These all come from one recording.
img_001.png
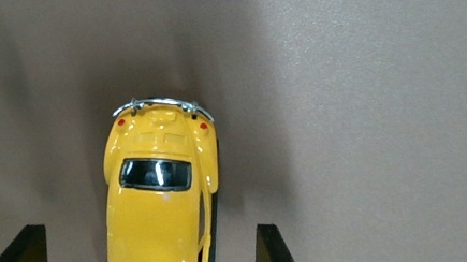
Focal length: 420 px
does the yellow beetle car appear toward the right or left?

left

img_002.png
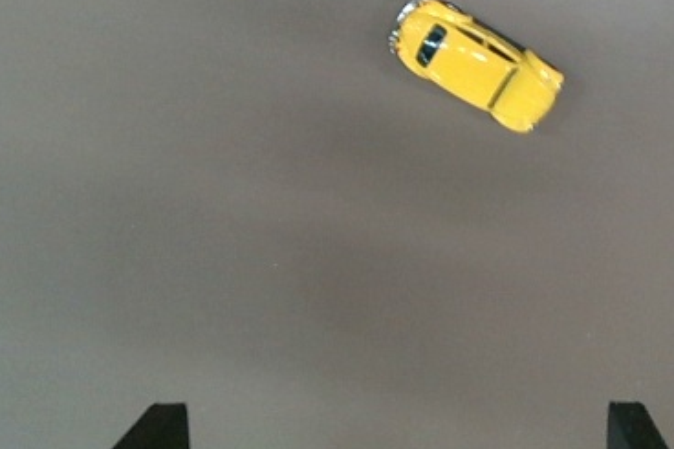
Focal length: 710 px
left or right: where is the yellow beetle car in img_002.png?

right

